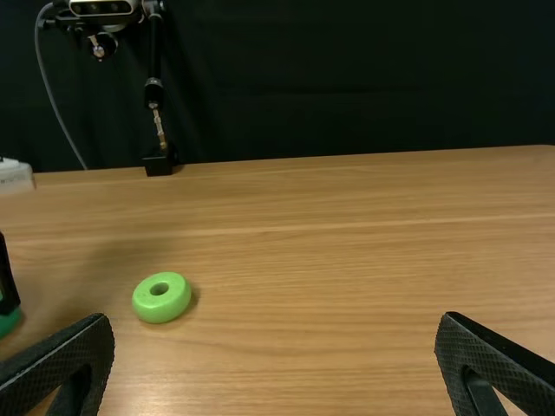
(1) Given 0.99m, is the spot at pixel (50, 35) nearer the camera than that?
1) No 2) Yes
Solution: 2
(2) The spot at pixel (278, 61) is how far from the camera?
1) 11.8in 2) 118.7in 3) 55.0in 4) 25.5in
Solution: 4
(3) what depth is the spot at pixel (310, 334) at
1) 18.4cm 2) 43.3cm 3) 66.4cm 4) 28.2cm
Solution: 4
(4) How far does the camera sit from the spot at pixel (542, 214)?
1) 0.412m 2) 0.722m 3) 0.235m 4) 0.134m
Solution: 1
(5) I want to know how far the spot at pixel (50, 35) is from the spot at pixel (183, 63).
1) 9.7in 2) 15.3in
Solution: 1
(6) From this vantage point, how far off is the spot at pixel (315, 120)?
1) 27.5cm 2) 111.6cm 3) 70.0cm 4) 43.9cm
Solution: 3
